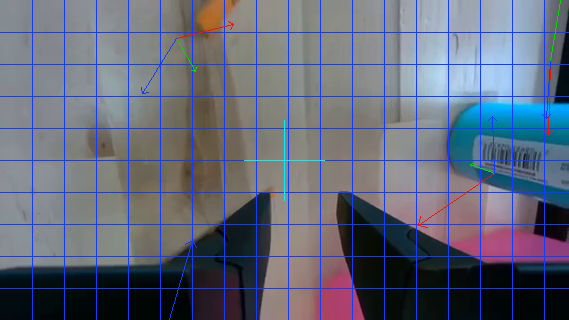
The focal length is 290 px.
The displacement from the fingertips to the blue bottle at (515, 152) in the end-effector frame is 10.2 centimeters right, 0.9 centimeters up and 3.5 centimeters forward.
